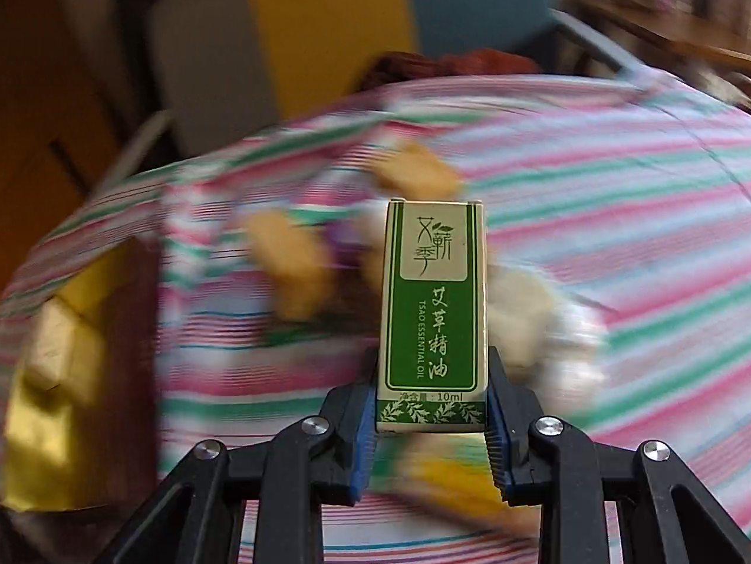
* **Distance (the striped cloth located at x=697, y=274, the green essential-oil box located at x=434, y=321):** 11 inches
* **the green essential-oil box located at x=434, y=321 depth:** 4 inches
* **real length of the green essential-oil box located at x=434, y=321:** 3 inches
